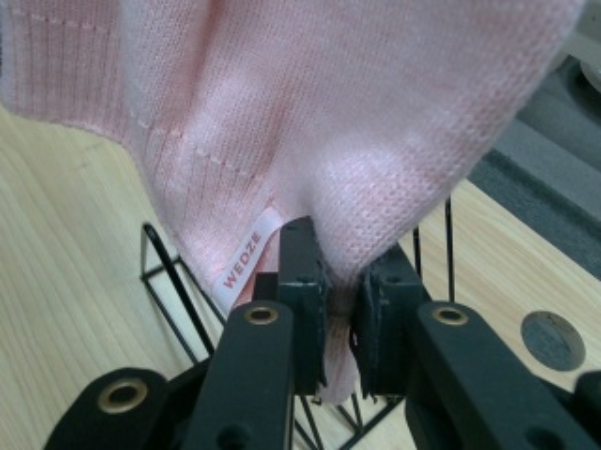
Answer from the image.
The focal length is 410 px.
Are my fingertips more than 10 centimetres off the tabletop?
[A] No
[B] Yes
[B] Yes
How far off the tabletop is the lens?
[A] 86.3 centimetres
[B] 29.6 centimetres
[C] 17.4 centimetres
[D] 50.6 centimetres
[B] 29.6 centimetres
